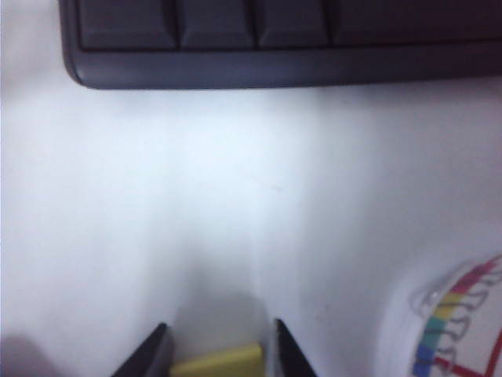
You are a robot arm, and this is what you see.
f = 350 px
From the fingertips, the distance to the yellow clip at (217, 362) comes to 1 centimeter.
